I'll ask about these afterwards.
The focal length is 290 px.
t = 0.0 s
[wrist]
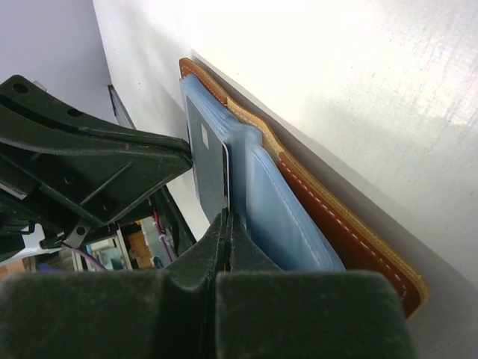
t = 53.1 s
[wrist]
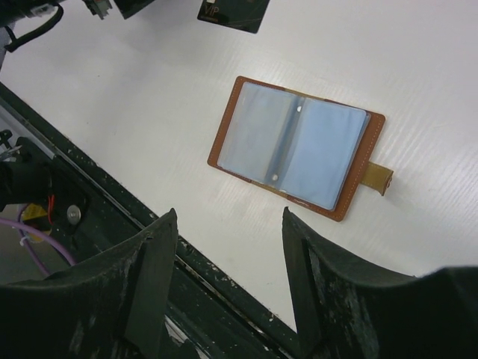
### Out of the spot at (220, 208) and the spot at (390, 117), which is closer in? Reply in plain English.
Going with the spot at (390, 117).

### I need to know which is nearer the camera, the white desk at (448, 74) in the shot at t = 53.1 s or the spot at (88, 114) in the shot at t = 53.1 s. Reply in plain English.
I'd say the white desk at (448, 74) in the shot at t = 53.1 s.

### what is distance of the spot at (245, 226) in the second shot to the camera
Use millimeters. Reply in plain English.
It's roughly 321 millimetres from the lens.

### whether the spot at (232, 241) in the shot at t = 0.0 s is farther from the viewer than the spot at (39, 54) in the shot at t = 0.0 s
No

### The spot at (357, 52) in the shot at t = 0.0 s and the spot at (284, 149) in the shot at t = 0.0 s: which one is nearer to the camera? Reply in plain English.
It looks like the spot at (357, 52) in the shot at t = 0.0 s is nearer.

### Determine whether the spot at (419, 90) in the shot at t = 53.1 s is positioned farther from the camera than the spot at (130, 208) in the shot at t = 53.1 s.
No

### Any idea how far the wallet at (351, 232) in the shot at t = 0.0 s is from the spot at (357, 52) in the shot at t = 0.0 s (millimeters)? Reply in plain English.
~48 millimetres

